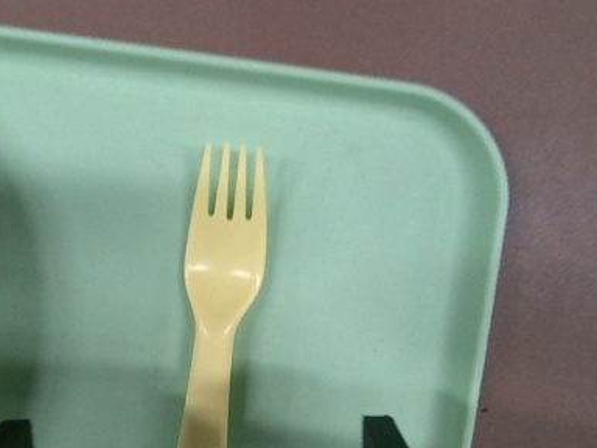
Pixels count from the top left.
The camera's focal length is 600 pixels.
1. camera to the fork at <216, 352> distance pls
Answer in cm.
18.7
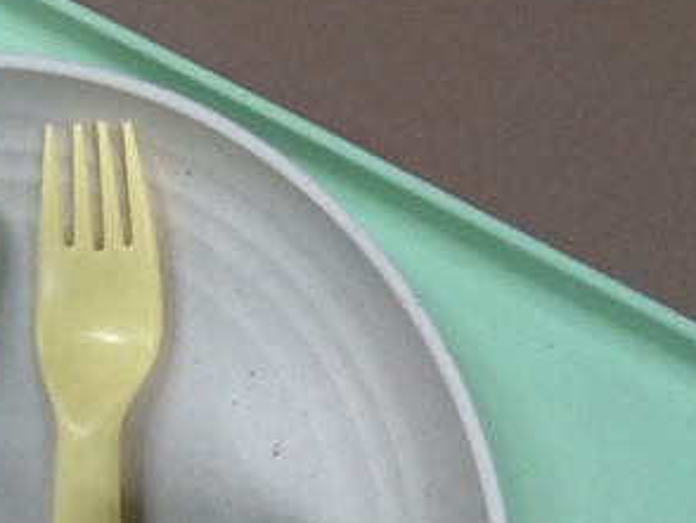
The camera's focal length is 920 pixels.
2. camera to pixel <76, 460> distance pls
Answer in cm.
16.1
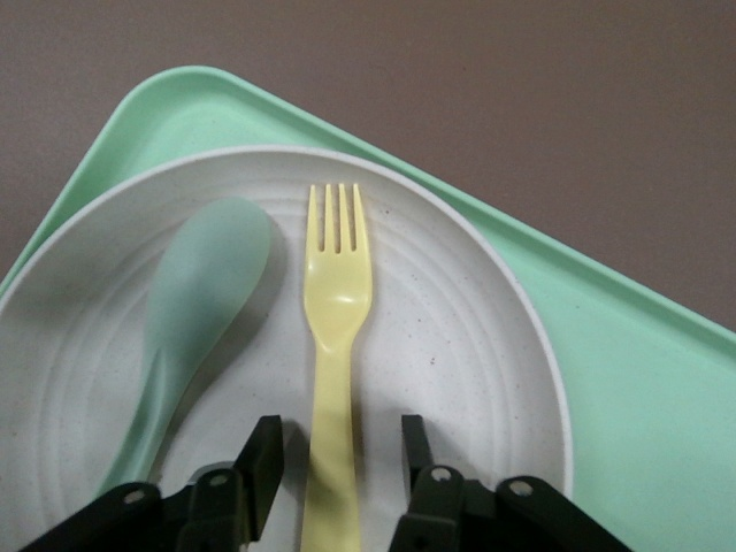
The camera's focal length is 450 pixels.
3. camera to the plate at <459, 346> distance pls
Answer in cm.
15.4
